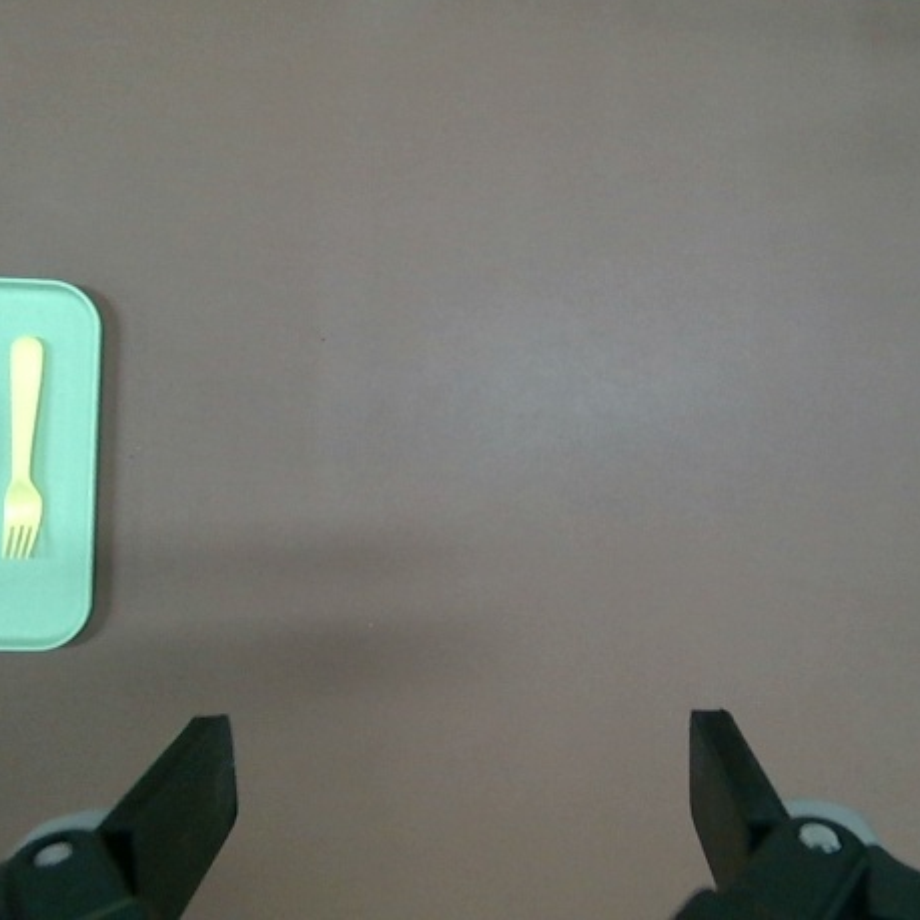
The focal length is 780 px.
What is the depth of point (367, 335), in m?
0.581
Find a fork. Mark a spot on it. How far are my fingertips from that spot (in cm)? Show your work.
Where the fingertips would meet: at (462, 724), depth: about 16.4 cm
Fork: at (21, 524), depth: about 55.5 cm
Ahead = object depth - fingertip depth = 55.5 - 16.4 = 39.1 cm
Right of the fingertips: about -34.5 cm
Down from the fingertips: about -0.1 cm
Straight-line distance = sqrt(ahead^2 + right^2 + down^2) = sqrt(39.1^2 + (-34.5)^2 + (-0.1)^2) = 52.1 cm
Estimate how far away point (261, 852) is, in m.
0.571
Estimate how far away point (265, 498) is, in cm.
57.4
